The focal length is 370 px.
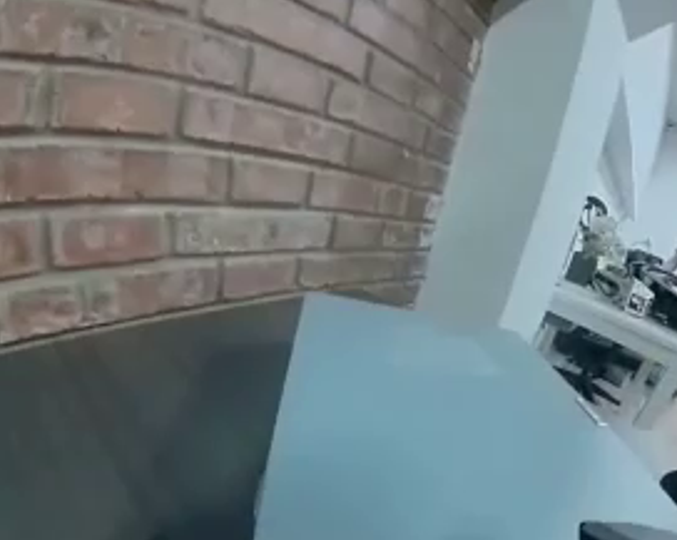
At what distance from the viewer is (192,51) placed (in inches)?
13.26

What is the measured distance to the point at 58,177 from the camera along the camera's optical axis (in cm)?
28.7

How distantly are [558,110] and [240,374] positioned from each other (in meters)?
0.661

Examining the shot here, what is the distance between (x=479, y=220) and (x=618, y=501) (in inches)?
24.31

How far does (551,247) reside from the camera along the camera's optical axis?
76.9cm

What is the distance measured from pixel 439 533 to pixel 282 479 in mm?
68

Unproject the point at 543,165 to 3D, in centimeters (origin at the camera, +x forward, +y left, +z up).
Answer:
(61.6, -35.6, 19.9)

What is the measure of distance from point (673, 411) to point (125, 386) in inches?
132.71

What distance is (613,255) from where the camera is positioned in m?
1.094

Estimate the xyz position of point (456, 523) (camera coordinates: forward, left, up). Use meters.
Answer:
(0.122, -0.046, -0.100)

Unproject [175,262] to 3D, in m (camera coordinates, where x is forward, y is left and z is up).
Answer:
(0.390, 0.171, 0.012)

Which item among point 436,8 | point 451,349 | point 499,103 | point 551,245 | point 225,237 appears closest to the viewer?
point 451,349

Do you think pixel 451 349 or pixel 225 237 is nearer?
pixel 451 349

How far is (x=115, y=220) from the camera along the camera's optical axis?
333mm

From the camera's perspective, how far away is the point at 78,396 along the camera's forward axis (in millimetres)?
241

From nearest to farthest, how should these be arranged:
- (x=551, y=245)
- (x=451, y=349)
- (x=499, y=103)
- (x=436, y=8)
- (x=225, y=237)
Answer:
(x=451, y=349), (x=225, y=237), (x=436, y=8), (x=499, y=103), (x=551, y=245)

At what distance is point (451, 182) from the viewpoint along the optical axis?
0.732 meters

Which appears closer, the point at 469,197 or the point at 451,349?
the point at 451,349

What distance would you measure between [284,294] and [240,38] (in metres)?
0.310

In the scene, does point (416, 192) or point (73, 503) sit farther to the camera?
point (416, 192)

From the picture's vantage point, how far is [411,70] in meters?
0.560

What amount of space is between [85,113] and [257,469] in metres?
0.313

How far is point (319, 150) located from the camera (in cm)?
48.7
